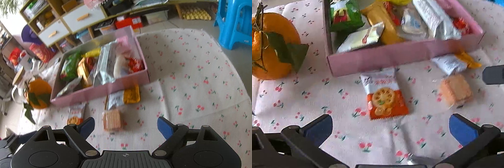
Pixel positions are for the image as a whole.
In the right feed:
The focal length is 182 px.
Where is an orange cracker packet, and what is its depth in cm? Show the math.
Position in the image: (386, 100)
Opposite edges: (367, 98), (400, 90)
Apparent size = √((400 − 367)² + (98 − 90)²) = 34 px
Physical size ≈ 4.4 cm
Distance from the camera = focal length × physical size / apparent size = 182 × 4.4 / 34 = 23.6 cm
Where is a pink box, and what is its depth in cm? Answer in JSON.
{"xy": [382, 58], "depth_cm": 24.7}
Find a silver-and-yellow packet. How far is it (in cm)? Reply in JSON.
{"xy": [452, 62], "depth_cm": 25.9}
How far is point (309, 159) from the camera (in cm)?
6.4
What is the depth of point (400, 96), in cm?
23.1
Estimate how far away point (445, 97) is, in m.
0.247
